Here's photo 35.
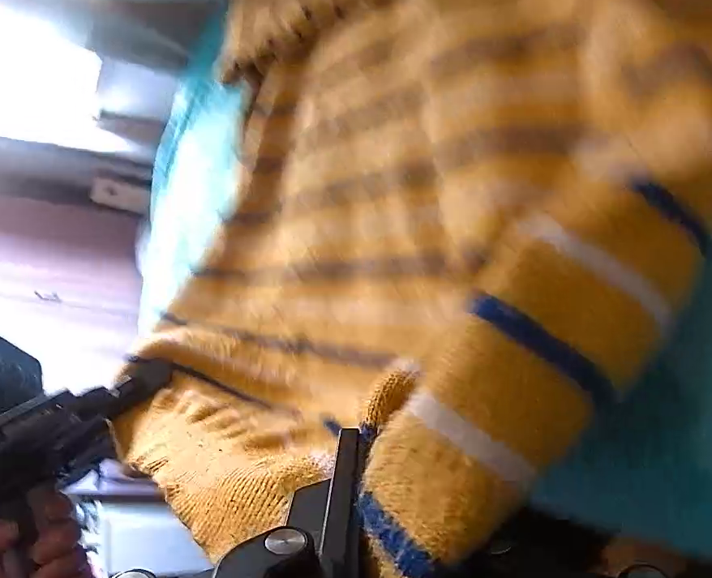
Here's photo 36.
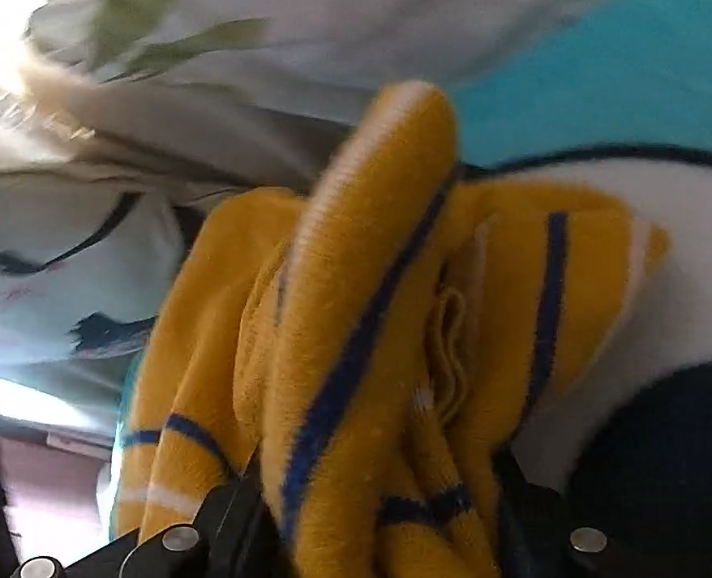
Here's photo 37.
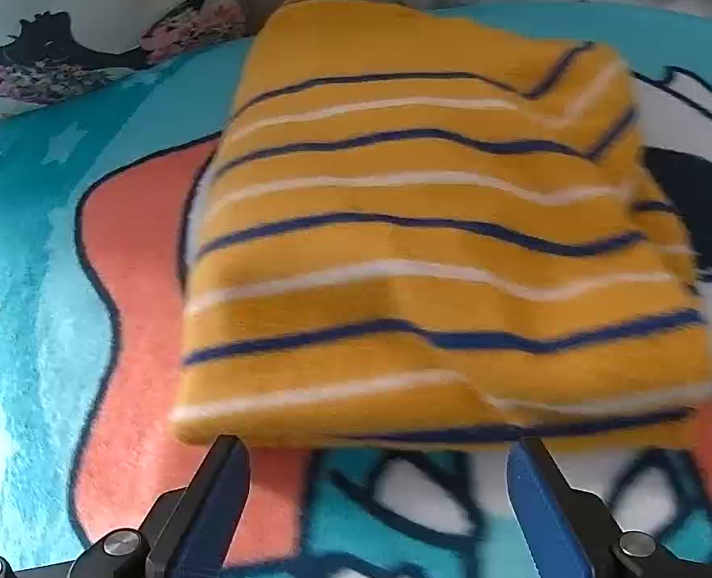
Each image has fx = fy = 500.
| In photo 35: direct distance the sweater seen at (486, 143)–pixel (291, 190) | 14.0cm |
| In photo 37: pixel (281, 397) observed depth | 17.1cm |
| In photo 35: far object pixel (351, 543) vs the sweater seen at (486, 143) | the sweater seen at (486, 143) |
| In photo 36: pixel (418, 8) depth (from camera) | 18.4cm |
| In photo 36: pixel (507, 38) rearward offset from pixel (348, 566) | 11.6cm |
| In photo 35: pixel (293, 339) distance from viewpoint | 21.6cm |
